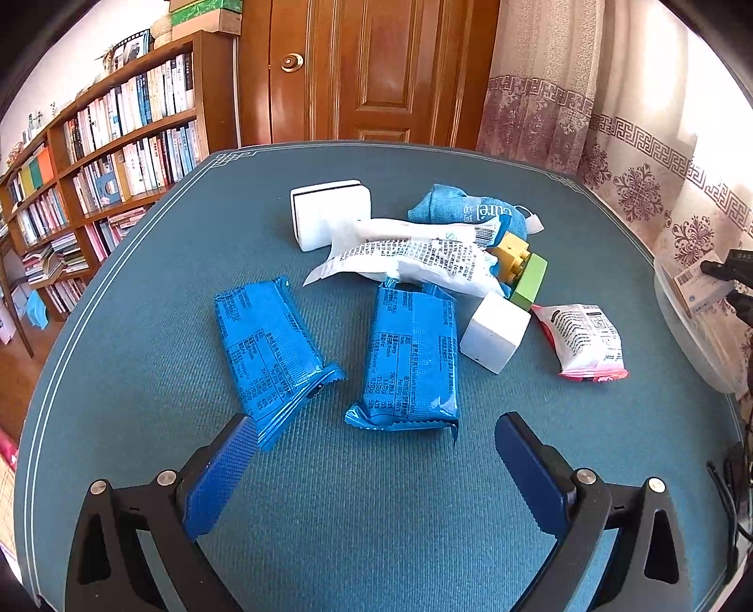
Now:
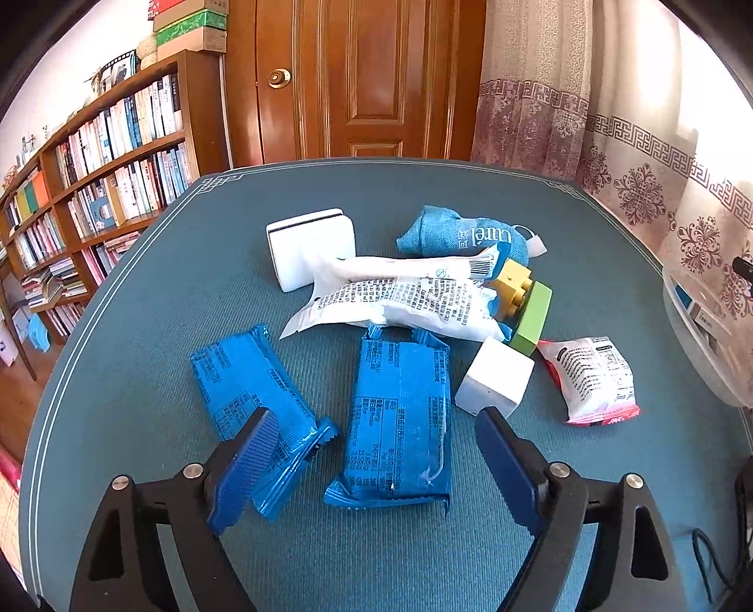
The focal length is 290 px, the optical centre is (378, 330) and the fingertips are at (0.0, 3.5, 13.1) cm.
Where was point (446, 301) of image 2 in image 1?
[454, 259]
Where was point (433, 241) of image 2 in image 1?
[441, 214]
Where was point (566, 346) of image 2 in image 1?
[559, 309]
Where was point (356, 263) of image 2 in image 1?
[374, 224]
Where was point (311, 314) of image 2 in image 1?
[333, 264]
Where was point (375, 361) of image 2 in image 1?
[391, 304]
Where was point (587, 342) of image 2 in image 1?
[578, 307]
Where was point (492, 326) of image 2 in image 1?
[494, 283]
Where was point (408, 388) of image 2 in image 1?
[420, 328]
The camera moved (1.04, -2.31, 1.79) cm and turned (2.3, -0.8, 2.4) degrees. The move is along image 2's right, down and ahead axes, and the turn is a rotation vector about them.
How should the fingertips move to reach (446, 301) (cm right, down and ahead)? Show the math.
In image 1: (454, 259)
Lens distortion: too large to triangulate
Depth ~ 14.9 cm
Right of the camera = (x - centre x) * depth / focal length = (446 - 378) * 14.9 / 290 = 3.5 cm
Down from the camera = (y - centre y) * depth / focal length = (301 - 330) * 14.9 / 290 = -1.5 cm
From the fingertips = (right, down, depth) - fingertips = (3.5, -1.5, 14.9) - (0.0, 3.5, 13.1) = (3.5, -5.0, 1.8) cm
Between the fingers? no
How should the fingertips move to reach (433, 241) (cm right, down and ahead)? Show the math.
In image 1: (441, 214)
Lens distortion: too large to triangulate
Depth ~ 21.0 cm
Right of the camera ~ 4.1 cm
Down from the camera ~ -6.7 cm
From the fingertips = (right, down, depth) - fingertips = (4.1, -6.7, 21.0) - (0.0, 3.5, 13.1) = (4.1, -10.2, 7.9) cm
Between the fingers? no
